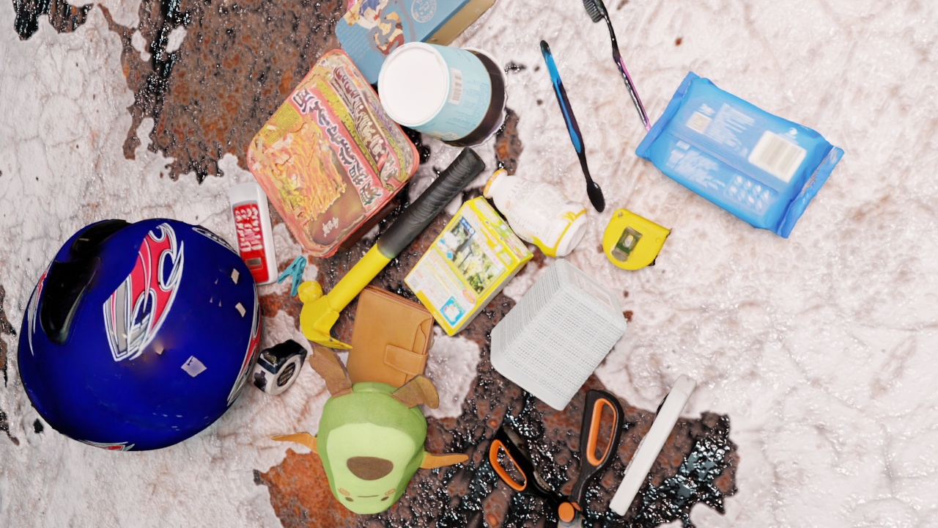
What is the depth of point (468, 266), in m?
0.72
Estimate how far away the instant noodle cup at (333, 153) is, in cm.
74.2
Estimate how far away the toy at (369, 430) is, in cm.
77.0
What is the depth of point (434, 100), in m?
0.63
